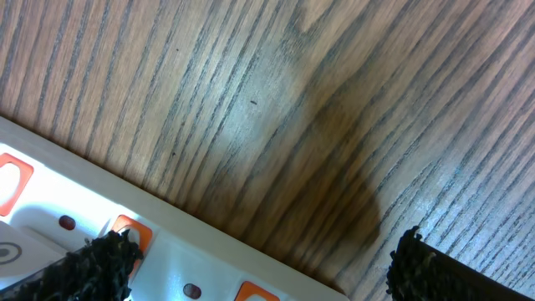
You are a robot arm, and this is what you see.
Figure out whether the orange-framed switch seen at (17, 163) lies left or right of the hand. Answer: Left.
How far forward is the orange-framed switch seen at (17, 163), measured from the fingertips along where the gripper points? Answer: About 2.4 centimetres.
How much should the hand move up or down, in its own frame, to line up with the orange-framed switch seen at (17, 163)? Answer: 2.1 centimetres up.
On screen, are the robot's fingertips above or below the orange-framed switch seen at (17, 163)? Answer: Below.
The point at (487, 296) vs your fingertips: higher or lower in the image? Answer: Lower.
